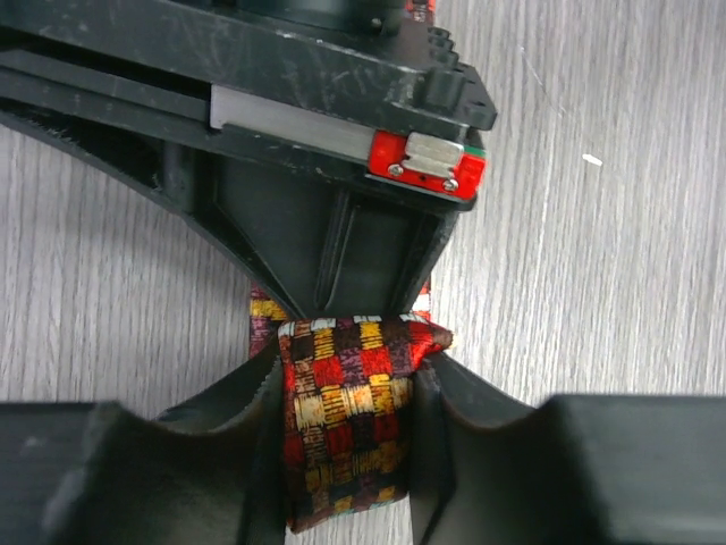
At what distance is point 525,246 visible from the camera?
0.172 meters

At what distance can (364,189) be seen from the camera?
0.284 ft

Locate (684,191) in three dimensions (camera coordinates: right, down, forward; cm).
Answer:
(13.5, -3.5, 18.6)

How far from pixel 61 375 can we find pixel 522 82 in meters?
0.192

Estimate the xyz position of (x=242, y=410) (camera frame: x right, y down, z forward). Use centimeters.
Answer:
(-2.1, 2.3, 7.6)

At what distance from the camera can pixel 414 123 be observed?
0.074m

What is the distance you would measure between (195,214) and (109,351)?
0.231ft

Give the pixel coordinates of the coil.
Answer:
[304, 14]

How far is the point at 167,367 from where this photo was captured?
0.147m

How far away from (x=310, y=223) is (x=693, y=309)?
0.175 m

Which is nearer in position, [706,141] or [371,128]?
[371,128]

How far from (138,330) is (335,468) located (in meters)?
0.084

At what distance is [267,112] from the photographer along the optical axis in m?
0.079

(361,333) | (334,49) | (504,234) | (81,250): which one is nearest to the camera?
(334,49)

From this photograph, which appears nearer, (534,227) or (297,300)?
(297,300)

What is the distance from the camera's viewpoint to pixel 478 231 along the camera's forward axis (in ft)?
0.551

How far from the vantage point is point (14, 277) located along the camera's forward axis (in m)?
0.138

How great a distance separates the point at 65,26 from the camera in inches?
2.78
